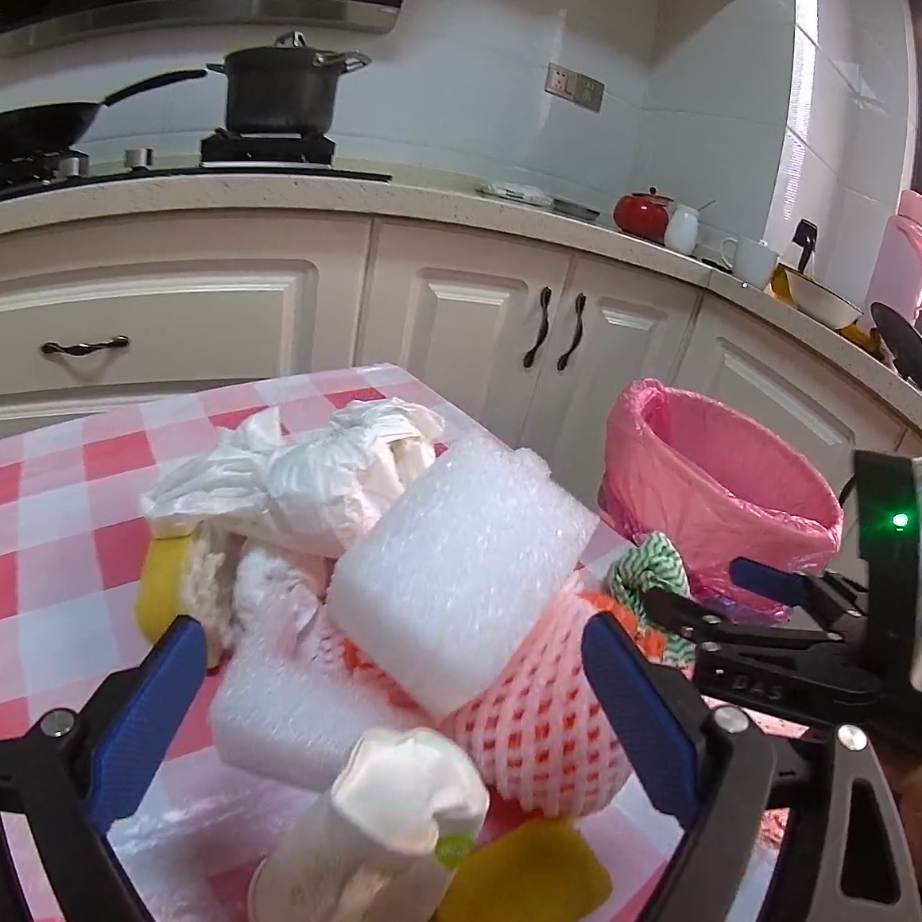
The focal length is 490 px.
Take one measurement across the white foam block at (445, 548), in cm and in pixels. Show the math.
Physical size ~ 5.0 cm
Endpoints: (396, 501), (528, 629)
Size in the image = sqrt((528 - 396)**2 + (629 - 501)**2) = 184 px
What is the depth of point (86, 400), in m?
0.571
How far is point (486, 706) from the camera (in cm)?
15.2
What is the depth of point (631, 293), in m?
0.680
